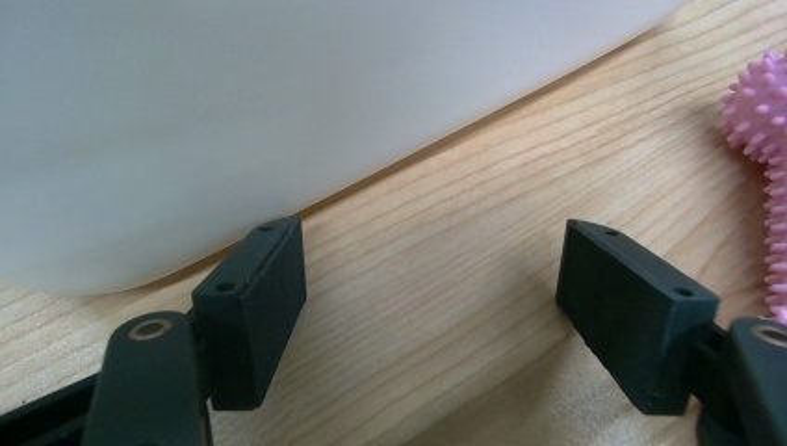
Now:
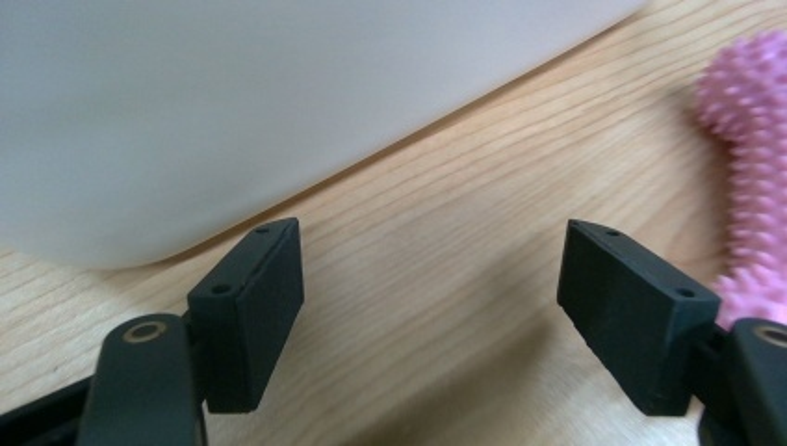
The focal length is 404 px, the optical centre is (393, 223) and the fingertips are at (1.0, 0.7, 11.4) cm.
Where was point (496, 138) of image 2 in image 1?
[504, 158]
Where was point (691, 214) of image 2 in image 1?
[720, 243]
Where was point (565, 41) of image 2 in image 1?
[578, 57]
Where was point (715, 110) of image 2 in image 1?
[744, 129]
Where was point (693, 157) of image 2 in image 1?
[720, 180]
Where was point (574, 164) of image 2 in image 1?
[589, 186]
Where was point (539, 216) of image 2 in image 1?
[549, 243]
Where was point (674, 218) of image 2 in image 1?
[701, 247]
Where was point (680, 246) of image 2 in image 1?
[709, 278]
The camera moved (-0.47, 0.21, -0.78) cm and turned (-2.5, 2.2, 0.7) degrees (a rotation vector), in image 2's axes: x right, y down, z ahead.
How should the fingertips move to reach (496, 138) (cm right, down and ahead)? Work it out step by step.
Same point in image 1: (504, 158)
Lens distortion: small
With the camera's turn undone = (504, 158) rotated by (2.5, -2.2, -0.7) degrees = (487, 139)
Parallax in x = 487 - 496 = -9 px, too small to triangulate
Depth by eye ≈ 13.6 cm
Right of the camera = (x - centre x) * depth / focal length = (496 - 393) * 13.6 / 404 = 3.5 cm
Down from the camera = (y - centre y) * depth / focal length = (138 - 223) * 13.6 / 404 = -2.9 cm
From the fingertips = (right, down, depth) - fingertips = (3.5, -2.9, 13.6) - (1.0, 0.7, 11.4) = (2.5, -3.6, 2.2) cm
Would closing now pinch that exact spot? no
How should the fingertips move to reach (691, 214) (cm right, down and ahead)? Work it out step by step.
Same point in image 1: (720, 243)
Lens distortion: small
With the camera's turn undone = (720, 243) rotated by (2.5, -2.2, -0.7) degrees = (695, 221)
Parallax in y = 221 - 214 = 7 px, too small to triangulate
Depth by eye ≈ 12.6 cm
Right of the camera = (x - centre x) * depth / focal length = (691 - 393) * 12.6 / 404 = 9.3 cm
Down from the camera = (y - centre y) * depth / focal length = (214 - 223) * 12.6 / 404 = -0.3 cm
From the fingertips = (right, down, depth) - fingertips = (9.3, -0.3, 12.6) - (1.0, 0.7, 11.4) = (8.3, -1.0, 1.2) cm
Would closing now pinch that exact spot? no
